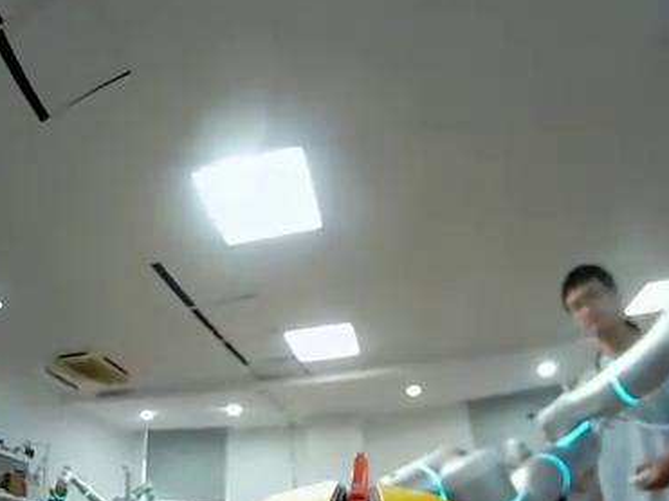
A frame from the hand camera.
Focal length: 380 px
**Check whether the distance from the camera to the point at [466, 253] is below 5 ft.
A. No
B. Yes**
A

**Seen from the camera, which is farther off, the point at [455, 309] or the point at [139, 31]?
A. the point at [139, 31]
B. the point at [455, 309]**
B

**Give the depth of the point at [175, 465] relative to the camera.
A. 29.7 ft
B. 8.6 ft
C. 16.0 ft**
C

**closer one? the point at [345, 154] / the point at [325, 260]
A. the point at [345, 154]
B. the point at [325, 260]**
A

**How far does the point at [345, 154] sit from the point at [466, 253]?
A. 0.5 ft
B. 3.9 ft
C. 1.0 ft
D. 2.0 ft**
B

